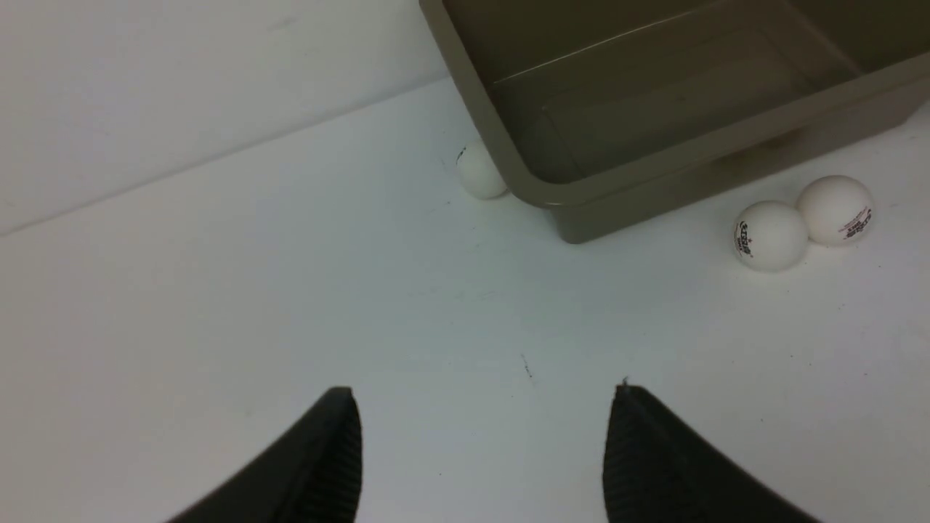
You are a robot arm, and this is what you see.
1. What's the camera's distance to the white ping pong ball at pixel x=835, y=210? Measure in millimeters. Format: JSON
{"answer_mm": 370}
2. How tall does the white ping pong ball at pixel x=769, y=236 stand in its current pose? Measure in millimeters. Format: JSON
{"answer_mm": 39}
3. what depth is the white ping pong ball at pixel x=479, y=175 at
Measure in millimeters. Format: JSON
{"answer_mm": 435}
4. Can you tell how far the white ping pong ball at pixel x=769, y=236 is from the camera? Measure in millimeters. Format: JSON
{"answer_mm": 367}
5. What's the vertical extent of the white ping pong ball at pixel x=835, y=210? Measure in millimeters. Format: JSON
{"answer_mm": 39}
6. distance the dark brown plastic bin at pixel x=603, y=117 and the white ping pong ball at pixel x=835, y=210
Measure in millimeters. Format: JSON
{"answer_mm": 171}
